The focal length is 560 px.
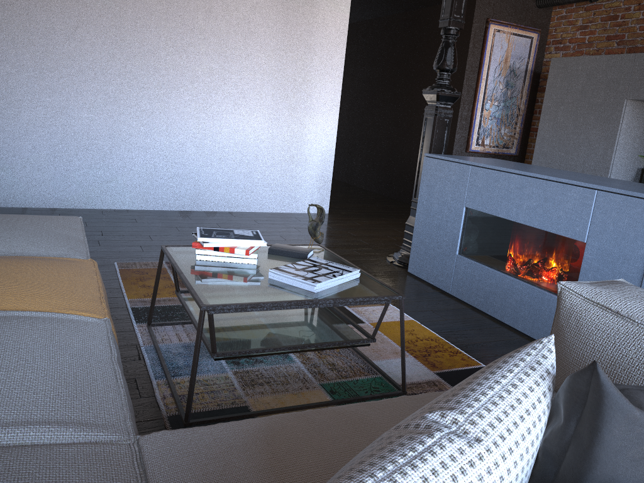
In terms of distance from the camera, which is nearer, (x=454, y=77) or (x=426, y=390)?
(x=426, y=390)

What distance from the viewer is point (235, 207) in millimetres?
5492

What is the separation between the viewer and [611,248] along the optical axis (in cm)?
247

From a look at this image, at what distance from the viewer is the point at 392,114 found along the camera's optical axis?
7557 mm

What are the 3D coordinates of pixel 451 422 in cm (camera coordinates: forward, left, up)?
(64, -15, -20)

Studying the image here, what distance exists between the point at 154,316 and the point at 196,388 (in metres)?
0.74

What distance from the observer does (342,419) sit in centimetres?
123

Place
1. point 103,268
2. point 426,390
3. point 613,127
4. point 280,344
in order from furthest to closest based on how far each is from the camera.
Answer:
1. point 613,127
2. point 103,268
3. point 426,390
4. point 280,344

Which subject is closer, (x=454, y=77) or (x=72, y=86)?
(x=72, y=86)

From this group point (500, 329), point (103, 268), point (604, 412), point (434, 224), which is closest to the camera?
point (604, 412)

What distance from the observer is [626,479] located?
0.65 metres

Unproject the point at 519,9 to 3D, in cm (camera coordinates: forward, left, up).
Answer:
(630, -223, 267)

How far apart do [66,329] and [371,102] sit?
23.2 ft

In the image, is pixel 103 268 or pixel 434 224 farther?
pixel 434 224

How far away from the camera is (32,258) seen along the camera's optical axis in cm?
211

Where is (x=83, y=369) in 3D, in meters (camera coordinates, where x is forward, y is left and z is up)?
(1.32, 0.57, -0.30)

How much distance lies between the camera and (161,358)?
85.9 inches

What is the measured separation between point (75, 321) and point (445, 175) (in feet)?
8.27

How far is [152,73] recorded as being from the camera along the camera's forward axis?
16.0 ft

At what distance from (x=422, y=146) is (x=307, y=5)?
2.16 metres

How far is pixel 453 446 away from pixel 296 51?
17.1 ft

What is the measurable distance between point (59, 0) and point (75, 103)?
2.60 feet

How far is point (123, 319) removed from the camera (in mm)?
2615
